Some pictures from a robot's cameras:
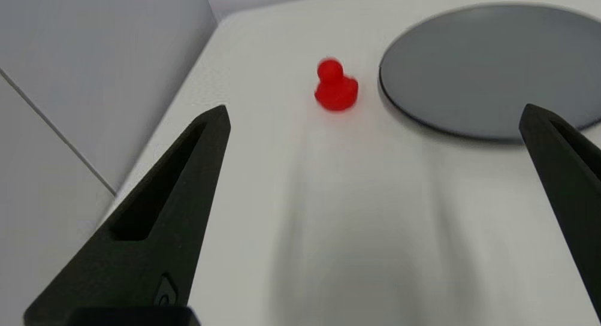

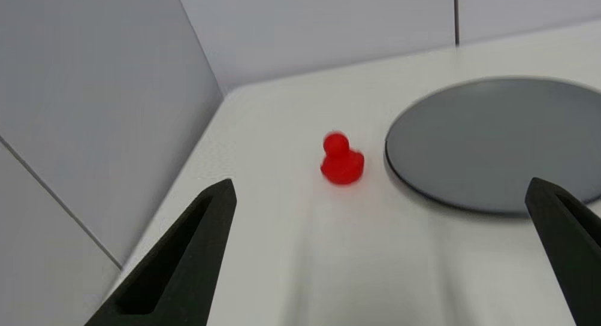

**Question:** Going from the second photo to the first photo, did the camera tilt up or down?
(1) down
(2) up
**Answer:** (1)

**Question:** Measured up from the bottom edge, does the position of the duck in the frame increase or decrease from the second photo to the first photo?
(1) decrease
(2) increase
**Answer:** (2)

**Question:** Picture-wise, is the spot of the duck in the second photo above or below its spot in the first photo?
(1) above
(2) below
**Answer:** (2)

